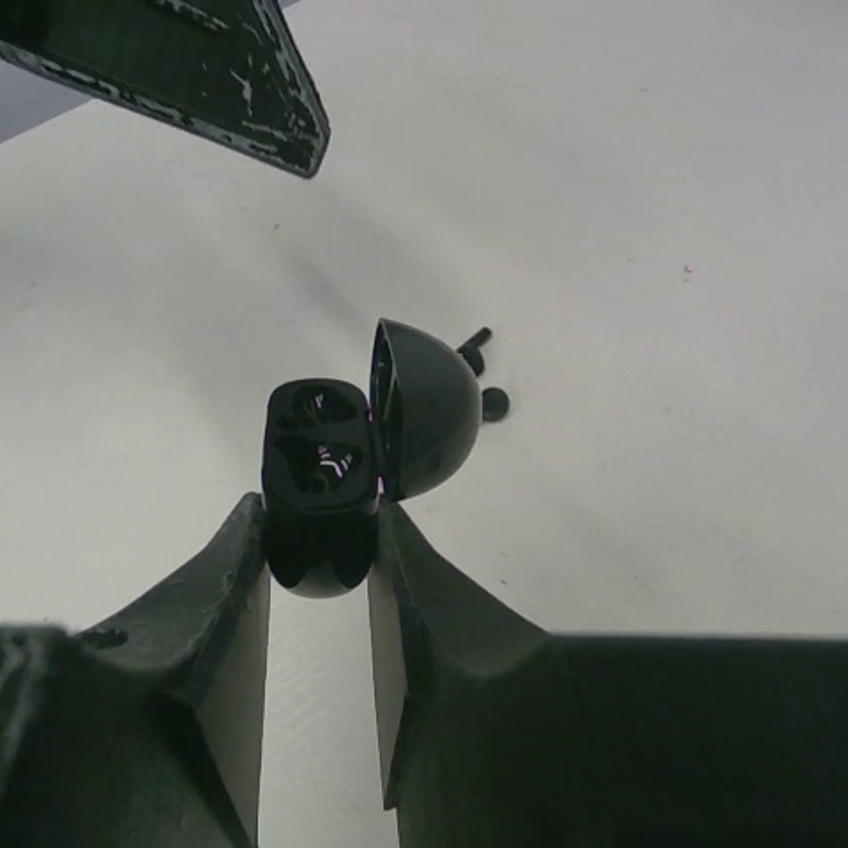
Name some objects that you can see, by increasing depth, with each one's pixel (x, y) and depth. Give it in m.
- black dome-shaped cup: [426, 401], 0.112 m
- small black plastic part: [495, 401], 0.313 m
- small black plastic part: [470, 350], 0.335 m

